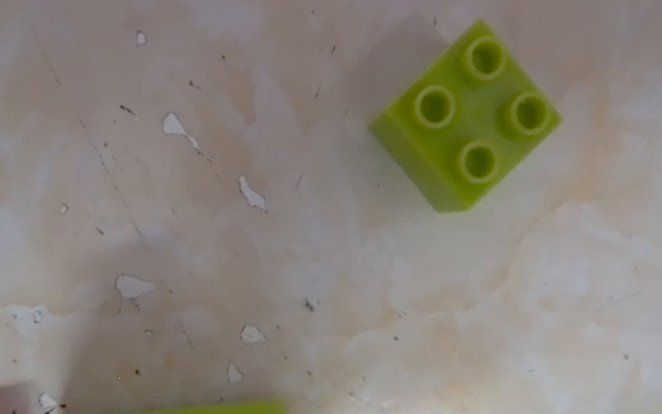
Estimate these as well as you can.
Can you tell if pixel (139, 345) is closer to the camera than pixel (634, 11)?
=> yes
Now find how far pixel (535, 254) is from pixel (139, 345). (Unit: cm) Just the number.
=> 11.5
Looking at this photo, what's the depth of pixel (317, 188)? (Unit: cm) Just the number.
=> 14.8
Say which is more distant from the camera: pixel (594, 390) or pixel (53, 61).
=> pixel (594, 390)
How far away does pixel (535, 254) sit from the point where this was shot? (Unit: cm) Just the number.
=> 15.7
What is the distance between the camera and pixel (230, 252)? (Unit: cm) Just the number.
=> 14.3
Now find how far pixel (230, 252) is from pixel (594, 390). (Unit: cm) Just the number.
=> 11.1
